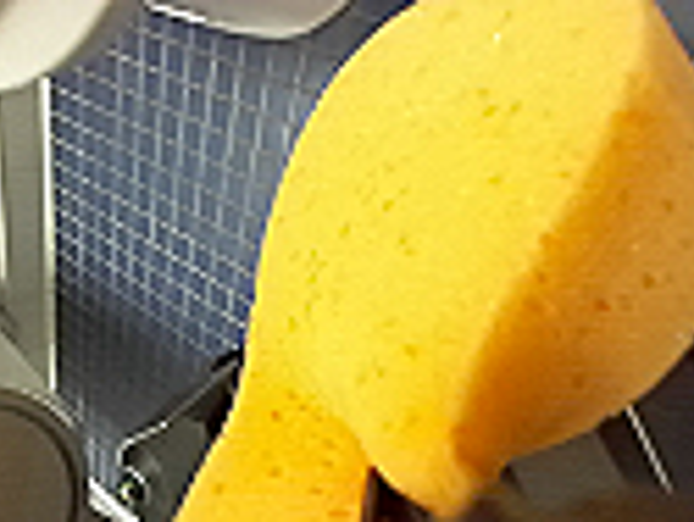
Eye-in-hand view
Of the spot at pixel [657, 447] and the spot at pixel [163, 330], which has the smaller depth?
The spot at pixel [657, 447]
Of the spot at pixel [163, 374] and the spot at pixel [152, 186], which has the smaller depth?
The spot at pixel [152, 186]
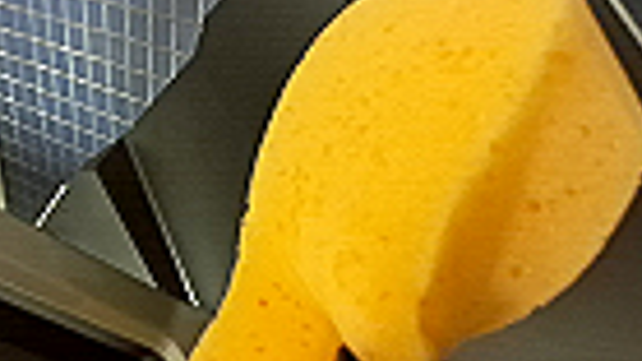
Of the spot at pixel [140, 252] and the spot at pixel [237, 43], which has the smaller depth?
The spot at pixel [237, 43]
Of the spot at pixel [607, 16] and the spot at pixel [122, 20], which has the smaller depth?
The spot at pixel [607, 16]
